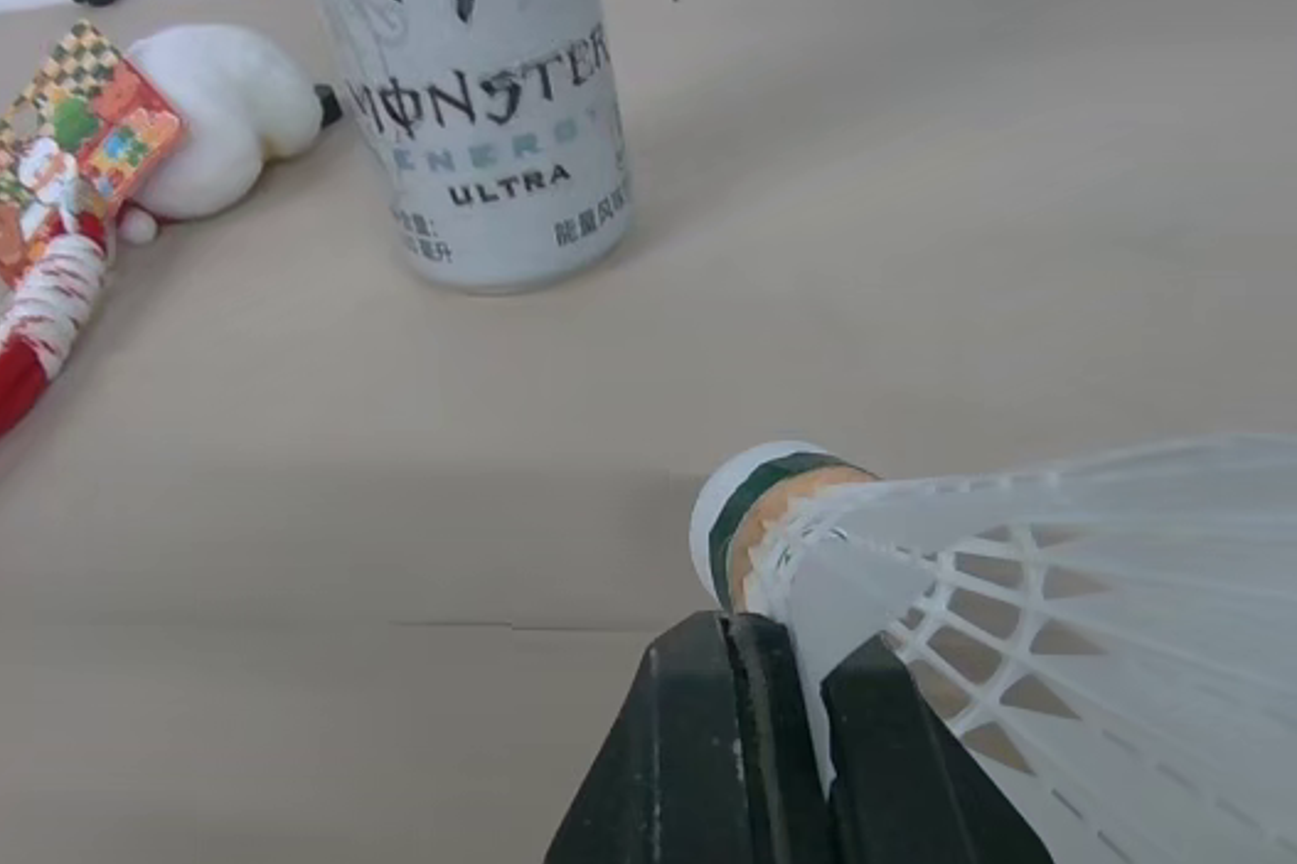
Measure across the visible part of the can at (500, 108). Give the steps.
Physical size ≈ 5.4 cm
Edge pixels: (365, 135), (613, 87)
Apparent size = √((613 − 365)² + (135 − 87)²) = 253 px
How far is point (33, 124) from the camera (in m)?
0.254
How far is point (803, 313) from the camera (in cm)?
18.2
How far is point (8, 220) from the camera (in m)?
0.249
